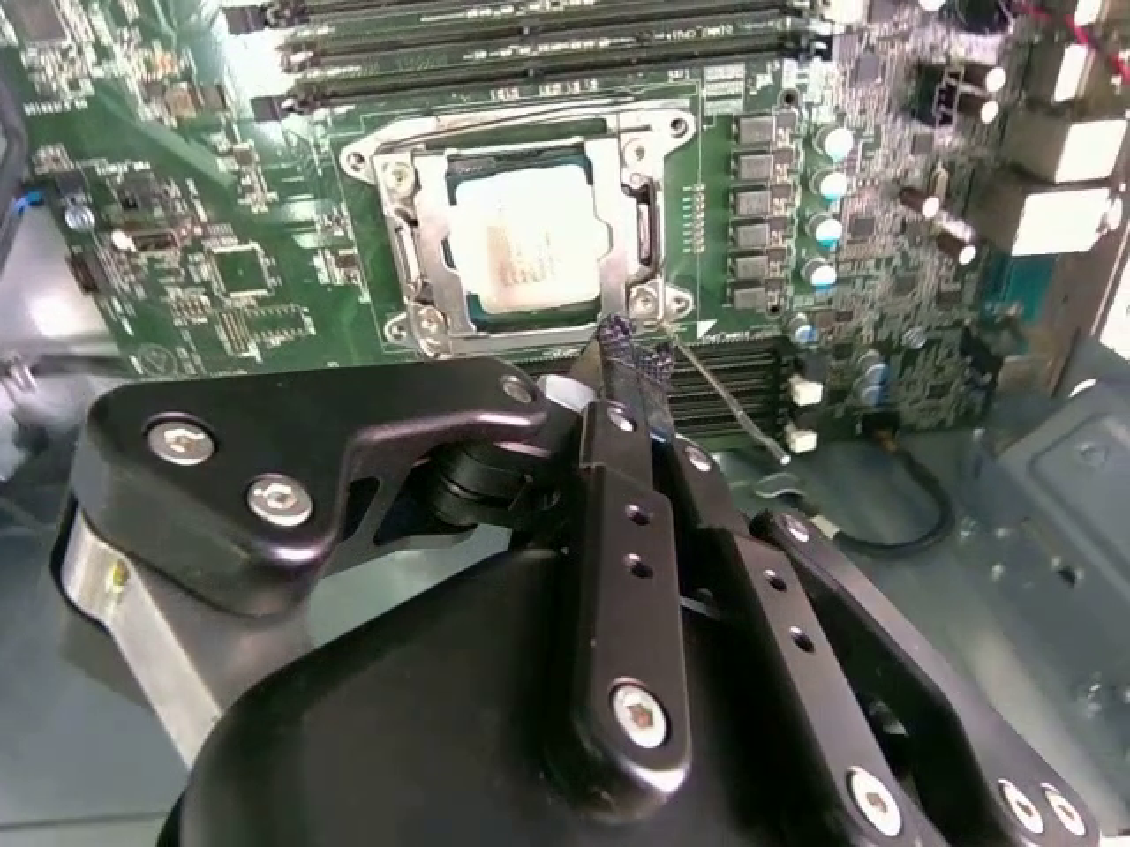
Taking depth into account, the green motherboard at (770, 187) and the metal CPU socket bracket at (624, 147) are 47 millimeters apart.
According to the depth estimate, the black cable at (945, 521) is 217 millimeters from the camera.
